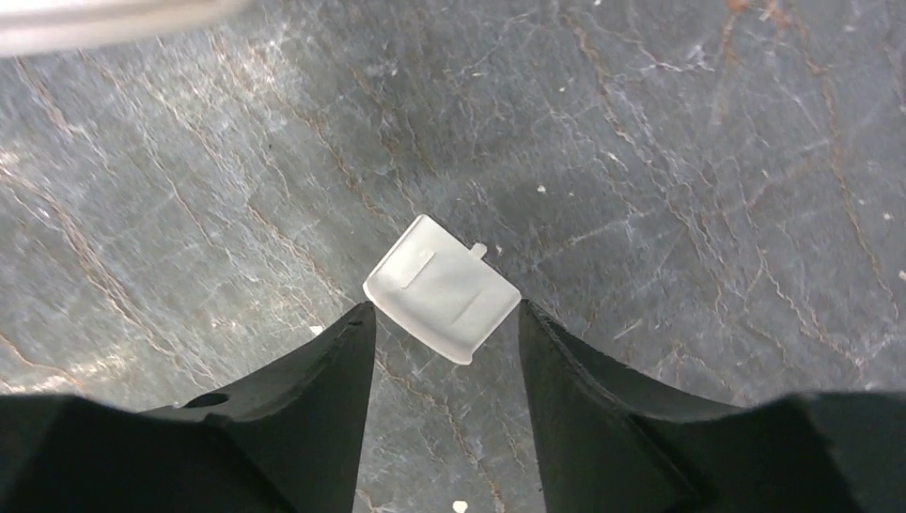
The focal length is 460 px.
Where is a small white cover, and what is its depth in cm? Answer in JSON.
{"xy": [438, 291], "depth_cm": 16.8}
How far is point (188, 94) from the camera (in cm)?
14.9
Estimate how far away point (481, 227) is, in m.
0.17
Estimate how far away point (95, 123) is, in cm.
14.9
